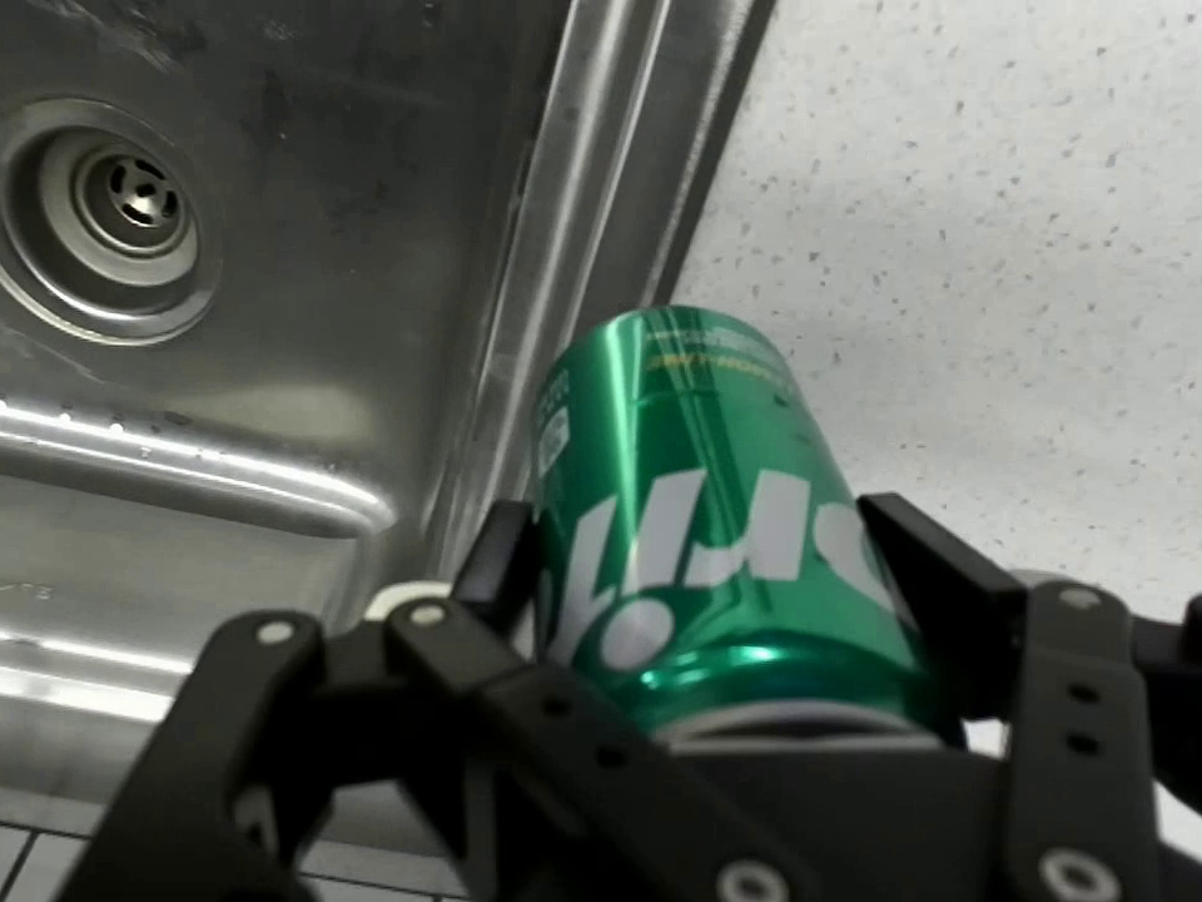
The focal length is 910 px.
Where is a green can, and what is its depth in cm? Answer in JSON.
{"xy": [719, 603], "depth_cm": 12.2}
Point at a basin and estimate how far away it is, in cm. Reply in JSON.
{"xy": [173, 258], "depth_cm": 44.1}
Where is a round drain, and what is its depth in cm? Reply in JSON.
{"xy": [95, 229], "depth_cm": 44.0}
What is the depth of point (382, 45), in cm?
36.5
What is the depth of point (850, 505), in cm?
14.8
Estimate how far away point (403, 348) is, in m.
0.428
